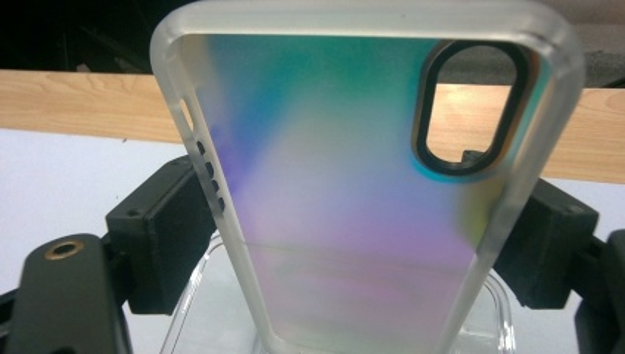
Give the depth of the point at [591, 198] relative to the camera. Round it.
18 cm
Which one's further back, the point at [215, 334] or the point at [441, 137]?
the point at [441, 137]
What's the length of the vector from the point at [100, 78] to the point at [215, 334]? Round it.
33 cm
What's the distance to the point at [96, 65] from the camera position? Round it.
131 cm
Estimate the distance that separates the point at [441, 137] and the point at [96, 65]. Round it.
152 cm
